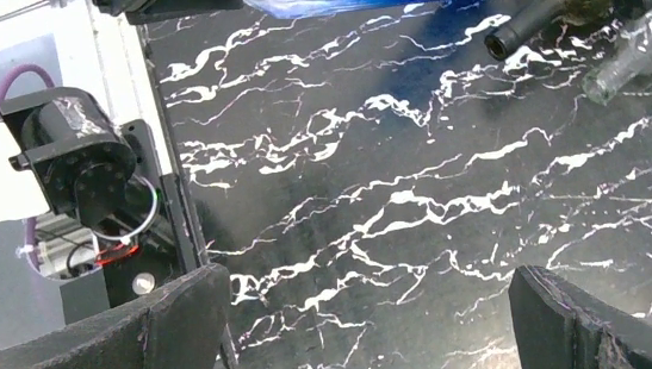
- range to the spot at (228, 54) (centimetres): 58.3
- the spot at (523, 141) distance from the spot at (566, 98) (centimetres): 6.5
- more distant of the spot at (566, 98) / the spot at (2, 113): spot at (566, 98)
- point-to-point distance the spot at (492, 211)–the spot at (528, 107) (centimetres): 11.6
